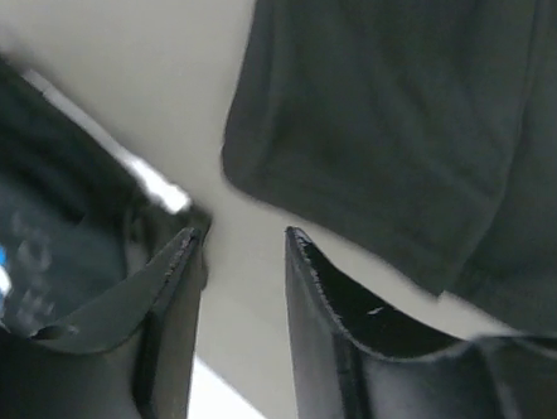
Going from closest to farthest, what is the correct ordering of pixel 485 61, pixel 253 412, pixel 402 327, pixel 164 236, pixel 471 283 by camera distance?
pixel 402 327, pixel 485 61, pixel 471 283, pixel 164 236, pixel 253 412

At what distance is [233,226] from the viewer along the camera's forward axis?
305mm

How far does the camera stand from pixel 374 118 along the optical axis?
0.690 feet

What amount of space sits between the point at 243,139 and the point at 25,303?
0.859 ft

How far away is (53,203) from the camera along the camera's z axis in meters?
0.265

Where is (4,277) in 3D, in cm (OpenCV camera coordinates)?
(-22.1, 5.5, 38.3)

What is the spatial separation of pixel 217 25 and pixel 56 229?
14.2 cm

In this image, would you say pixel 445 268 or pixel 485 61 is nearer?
pixel 485 61

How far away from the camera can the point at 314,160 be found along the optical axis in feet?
0.776

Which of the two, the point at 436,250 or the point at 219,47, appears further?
the point at 219,47

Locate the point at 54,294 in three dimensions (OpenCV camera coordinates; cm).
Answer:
(-17.0, 6.5, 36.6)

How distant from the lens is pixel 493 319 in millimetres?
222

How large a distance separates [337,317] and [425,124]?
136 mm

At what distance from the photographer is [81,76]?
0.316 meters

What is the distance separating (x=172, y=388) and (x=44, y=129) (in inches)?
10.27

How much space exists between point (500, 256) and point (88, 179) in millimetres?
220

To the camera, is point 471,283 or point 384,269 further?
point 384,269

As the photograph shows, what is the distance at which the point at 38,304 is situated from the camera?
0.382 metres

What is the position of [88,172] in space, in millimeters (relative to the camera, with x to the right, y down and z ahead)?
(-115, -22, 290)

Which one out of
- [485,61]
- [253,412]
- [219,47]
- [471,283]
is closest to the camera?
[485,61]

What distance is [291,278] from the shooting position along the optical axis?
11.1 cm

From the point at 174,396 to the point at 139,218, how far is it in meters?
0.222

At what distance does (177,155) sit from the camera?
0.991 feet
